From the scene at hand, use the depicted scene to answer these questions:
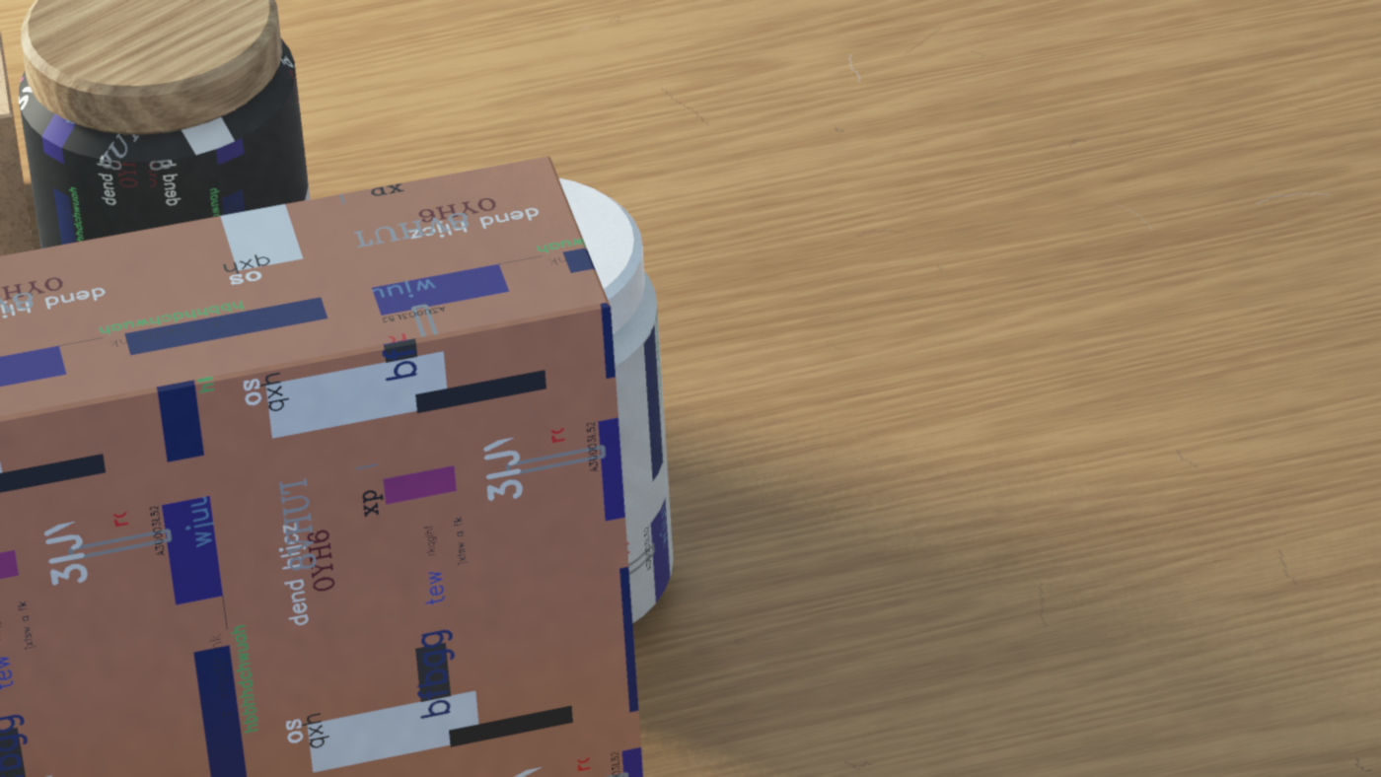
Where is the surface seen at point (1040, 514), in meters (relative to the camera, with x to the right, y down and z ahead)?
(0.091, 0.033, 1.342)

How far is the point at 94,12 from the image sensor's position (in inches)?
52.07

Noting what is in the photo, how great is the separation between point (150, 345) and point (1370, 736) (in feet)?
1.117

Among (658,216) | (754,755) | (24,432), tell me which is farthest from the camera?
(658,216)

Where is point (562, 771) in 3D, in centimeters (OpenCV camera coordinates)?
(-2.9, 8.8, 118.4)

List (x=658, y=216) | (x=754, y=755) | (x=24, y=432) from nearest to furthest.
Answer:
(x=24, y=432) < (x=754, y=755) < (x=658, y=216)

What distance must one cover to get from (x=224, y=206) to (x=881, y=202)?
0.719ft

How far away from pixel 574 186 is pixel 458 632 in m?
0.168

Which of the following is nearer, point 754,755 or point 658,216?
point 754,755

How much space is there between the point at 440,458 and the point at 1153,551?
27.1 cm

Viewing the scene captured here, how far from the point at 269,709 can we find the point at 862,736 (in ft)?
0.610

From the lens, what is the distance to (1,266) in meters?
1.128

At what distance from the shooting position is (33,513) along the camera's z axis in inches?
43.40

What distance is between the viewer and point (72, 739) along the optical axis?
3.747 feet

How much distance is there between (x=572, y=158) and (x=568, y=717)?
334mm

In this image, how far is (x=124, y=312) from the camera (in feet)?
3.651

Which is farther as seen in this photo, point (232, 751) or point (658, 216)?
point (658, 216)

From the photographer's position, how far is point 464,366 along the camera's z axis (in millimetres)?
1107

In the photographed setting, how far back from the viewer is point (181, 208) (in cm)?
131.4

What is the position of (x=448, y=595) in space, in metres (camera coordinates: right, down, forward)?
(-0.054, 0.046, 1.144)

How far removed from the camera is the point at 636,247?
1.261 meters

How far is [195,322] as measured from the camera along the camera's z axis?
1.109m
